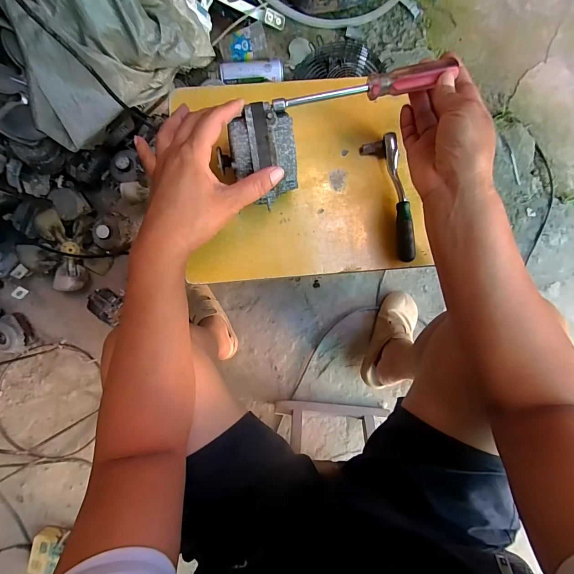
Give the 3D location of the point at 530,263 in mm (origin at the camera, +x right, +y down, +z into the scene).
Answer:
(627, -62, 832)

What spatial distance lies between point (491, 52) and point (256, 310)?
95.8 centimetres

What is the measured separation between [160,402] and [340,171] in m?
0.320

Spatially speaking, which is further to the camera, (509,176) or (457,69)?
(509,176)

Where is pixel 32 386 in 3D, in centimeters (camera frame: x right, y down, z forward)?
(-63.7, 24.9, 80.7)

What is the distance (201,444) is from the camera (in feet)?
1.198

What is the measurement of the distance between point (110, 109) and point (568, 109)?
3.726ft

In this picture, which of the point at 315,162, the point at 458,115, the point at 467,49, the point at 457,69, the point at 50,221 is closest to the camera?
the point at 458,115

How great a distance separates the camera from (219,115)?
289mm

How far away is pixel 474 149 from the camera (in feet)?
0.858

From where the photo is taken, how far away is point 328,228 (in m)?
0.395

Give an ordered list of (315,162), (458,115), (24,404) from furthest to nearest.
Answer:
(24,404) > (315,162) > (458,115)

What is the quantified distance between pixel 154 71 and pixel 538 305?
0.738 m

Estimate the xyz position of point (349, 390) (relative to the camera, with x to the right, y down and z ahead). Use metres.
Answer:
(0.160, 0.265, 0.827)

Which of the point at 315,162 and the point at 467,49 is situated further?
the point at 467,49

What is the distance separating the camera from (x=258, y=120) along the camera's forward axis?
308 millimetres

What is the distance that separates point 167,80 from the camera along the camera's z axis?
2.202ft

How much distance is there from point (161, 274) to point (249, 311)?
1.836 feet

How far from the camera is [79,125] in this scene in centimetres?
58.9

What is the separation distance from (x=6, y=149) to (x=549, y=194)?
4.094 feet

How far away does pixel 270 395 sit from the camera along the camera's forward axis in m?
0.826

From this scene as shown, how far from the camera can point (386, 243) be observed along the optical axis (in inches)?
15.77

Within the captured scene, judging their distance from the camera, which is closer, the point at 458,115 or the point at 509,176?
the point at 458,115
